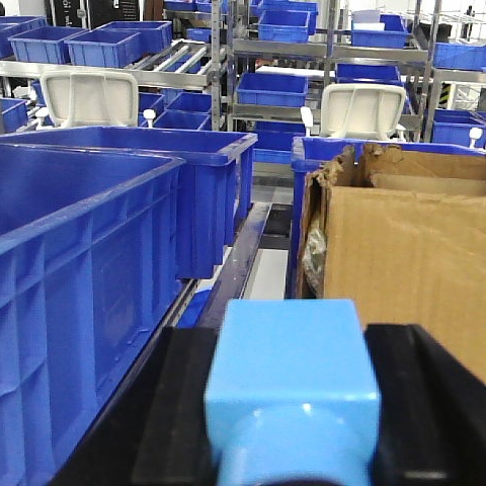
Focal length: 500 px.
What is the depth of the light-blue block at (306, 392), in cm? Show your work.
True span ~ 2.9 cm
Endpoints: (206, 392), (379, 392)
Span in the image = 379 - 206 = 173 px
Depth = focal length * true span / span in the image = 500 * 2.9 / 173 = 8.4 cm
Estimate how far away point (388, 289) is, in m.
0.298
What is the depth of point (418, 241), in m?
0.276
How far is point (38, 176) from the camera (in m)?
0.620
